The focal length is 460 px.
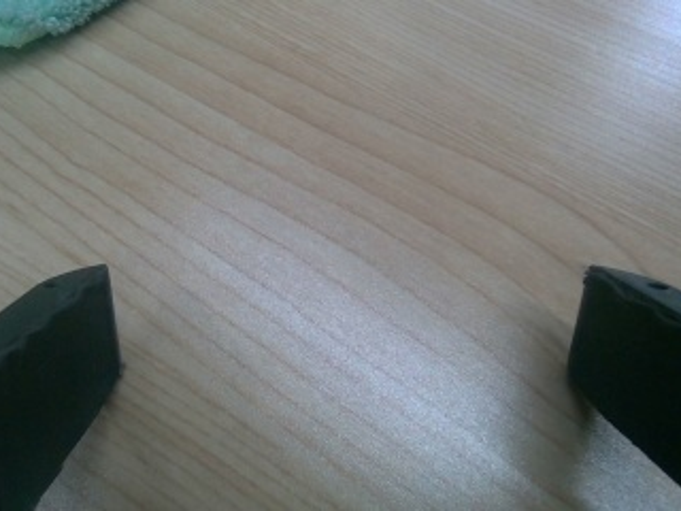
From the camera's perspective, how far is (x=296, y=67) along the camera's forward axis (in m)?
0.135

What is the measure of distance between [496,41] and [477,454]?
11.8cm

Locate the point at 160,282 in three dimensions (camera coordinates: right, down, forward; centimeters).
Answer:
(-4.1, 0.6, 10.3)

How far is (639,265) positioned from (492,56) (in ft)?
0.236

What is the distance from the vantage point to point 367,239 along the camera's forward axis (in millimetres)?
111

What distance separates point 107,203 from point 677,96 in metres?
0.159

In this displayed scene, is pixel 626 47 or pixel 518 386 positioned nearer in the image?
pixel 518 386

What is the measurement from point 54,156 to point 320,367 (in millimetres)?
89

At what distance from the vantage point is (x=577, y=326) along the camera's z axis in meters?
0.086

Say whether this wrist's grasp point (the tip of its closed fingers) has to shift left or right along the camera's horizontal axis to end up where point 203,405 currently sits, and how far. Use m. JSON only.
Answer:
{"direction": "left", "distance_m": 0.027}

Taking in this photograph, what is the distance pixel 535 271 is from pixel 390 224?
35 millimetres

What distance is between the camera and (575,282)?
11.1cm

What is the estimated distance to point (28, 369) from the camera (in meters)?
0.057

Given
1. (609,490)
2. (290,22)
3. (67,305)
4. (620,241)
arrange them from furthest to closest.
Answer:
1. (290,22)
2. (620,241)
3. (609,490)
4. (67,305)

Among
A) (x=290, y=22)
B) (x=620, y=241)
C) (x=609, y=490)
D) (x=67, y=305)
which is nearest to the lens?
(x=67, y=305)

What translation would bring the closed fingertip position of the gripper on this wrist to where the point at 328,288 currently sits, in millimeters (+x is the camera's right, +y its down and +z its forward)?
(-2, 1, -7)

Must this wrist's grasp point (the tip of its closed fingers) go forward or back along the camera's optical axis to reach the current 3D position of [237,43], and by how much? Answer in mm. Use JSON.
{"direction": "forward", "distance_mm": 25}

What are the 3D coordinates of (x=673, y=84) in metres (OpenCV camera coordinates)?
(0.095, -0.049, 0.141)

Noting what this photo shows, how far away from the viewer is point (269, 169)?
118 mm

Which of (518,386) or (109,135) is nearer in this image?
(518,386)

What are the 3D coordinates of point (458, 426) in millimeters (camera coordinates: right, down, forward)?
(23, 34, 95)

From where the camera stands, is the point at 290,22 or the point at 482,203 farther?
the point at 290,22

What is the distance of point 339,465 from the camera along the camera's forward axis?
0.294 feet

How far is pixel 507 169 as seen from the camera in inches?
4.87

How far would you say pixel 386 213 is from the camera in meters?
0.115

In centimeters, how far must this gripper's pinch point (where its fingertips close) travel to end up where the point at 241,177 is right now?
3.6
